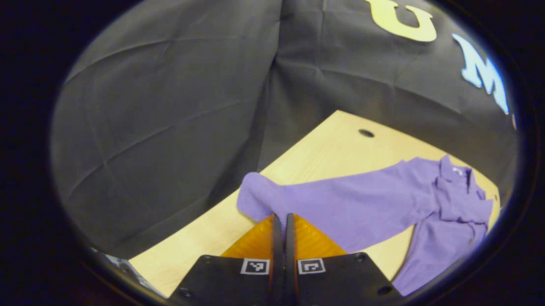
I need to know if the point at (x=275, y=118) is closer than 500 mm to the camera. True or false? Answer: false
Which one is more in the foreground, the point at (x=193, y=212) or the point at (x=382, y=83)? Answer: the point at (x=382, y=83)
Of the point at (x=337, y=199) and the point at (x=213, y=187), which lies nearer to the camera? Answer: the point at (x=337, y=199)
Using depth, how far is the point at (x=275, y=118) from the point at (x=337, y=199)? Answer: 868 mm
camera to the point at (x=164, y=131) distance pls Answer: 531 mm
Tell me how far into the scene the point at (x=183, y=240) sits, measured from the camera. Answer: 168 mm
